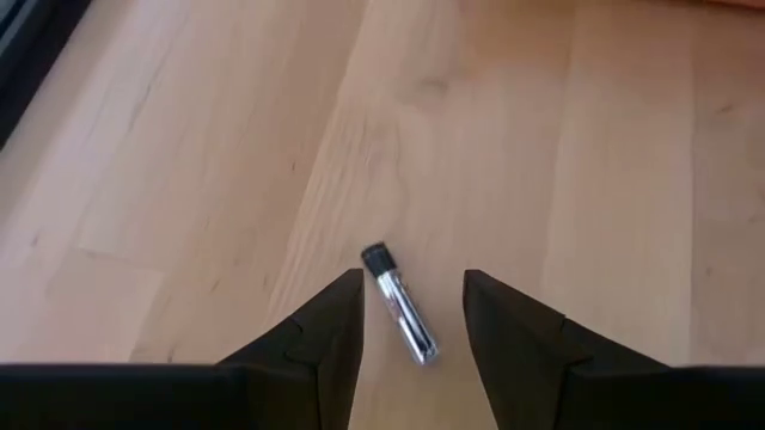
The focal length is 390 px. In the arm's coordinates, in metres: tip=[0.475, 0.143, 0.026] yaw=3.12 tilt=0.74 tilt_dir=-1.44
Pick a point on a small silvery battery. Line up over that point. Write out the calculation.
Small silvery battery: pixel (402, 303)
Where the gripper would land: (426, 302)
Gap right in the picture: about -0.008 m
Gap up in the picture: about -0.001 m
Picture right, in the arm's axes = (cos(yaw), sin(yaw)) = (cos(3.12), sin(3.12)) = (-1.000, 0.022)
Picture up, in the arm's axes = (-sin(yaw), cos(yaw)) = (-0.022, -1.000)
Move = gap right * picture right + gap up * picture up = -0.008 * (-1.000, 0.022) + (-0.001) * (-0.022, -1.000) = (0.008, 0.001) m
New position = tip + move = (0.475, 0.143) + (0.008, 0.001) = (0.483, 0.144) m
Distance to move = sqrt(0.008^2 + 0.001^2) = 0.008 m
Lined up to begin with (within 0.02 m)? 0.008 < 0.02, so yes
